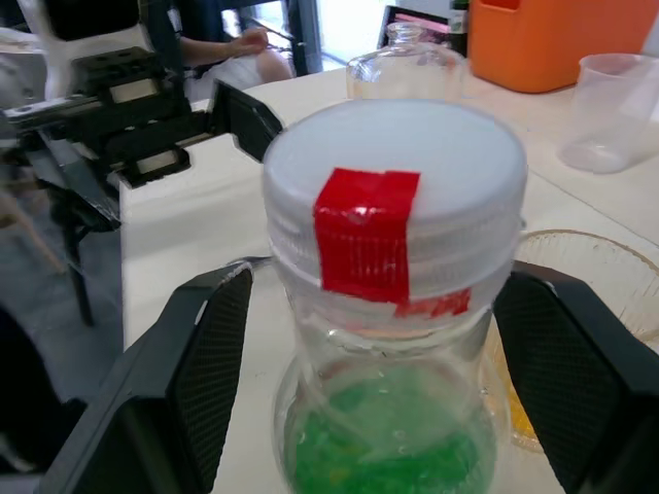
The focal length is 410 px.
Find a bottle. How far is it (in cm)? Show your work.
Position in the image: (410, 67)
Opposite edges: (351, 60), (463, 62)
Span in pixels = sqrt((463 - 351)^2 + (62 - 60)^2) = 112 px
Physical span: about 9.3 cm
Distance = focal length * physical span / span in pixels = 410 * 9.3 / 112 = 34.0 cm
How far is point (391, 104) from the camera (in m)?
0.076
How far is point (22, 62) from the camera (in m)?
0.219
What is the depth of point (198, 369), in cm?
6.4
